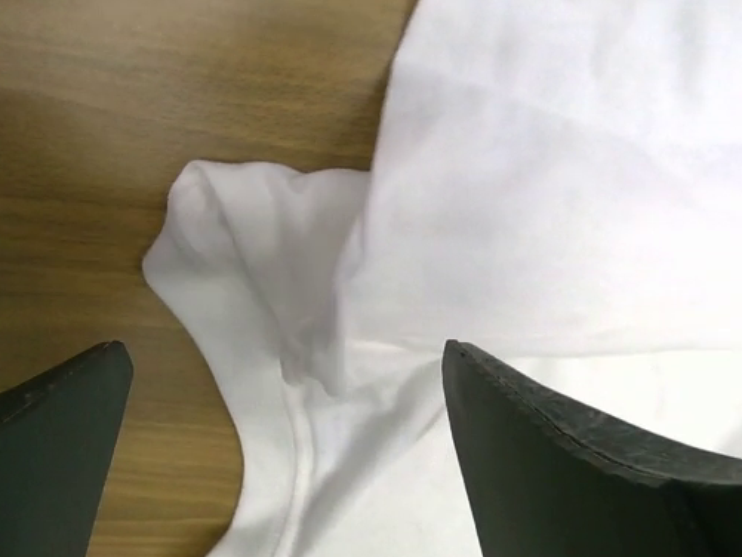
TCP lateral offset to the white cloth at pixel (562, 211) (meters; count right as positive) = 0.10
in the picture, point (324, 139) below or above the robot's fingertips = above
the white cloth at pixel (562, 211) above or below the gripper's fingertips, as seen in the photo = above
